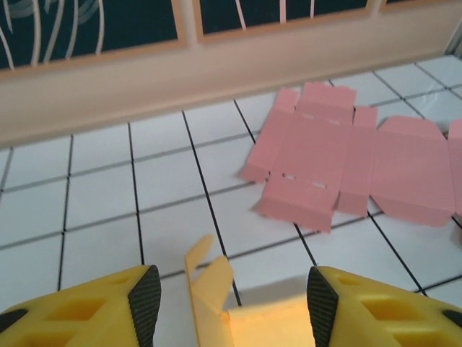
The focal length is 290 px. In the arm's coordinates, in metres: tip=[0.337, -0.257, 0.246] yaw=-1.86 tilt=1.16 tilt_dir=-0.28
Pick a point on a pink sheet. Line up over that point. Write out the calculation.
Pink sheet: pixel (339, 163)
Going straight down, the gripper lands: below the image
Offset right in the image ≈ 0.162 m
Offset up in the image ≈ 0.261 m
Image right, in the arm's axes = (cos(yaw), sin(yaw)) = (cos(-1.86), sin(-1.86)) = (-0.285, -0.958)
Image up, in the arm's axes = (-sin(yaw), cos(yaw)) = (0.958, -0.285)
Move = offset right · image right + offset up · image up = 0.162 · (-0.285, -0.958) + 0.261 · (0.958, -0.285) = (0.204, -0.230) m
Target = tip + move = (0.337, -0.257) + (0.204, -0.230) = (0.541, -0.487) m
Distance to move = √(0.204² + (-0.230)²) = 0.307 m
Already lined up (within 0.02 m)? 0.307 ≥ 0.02, so no
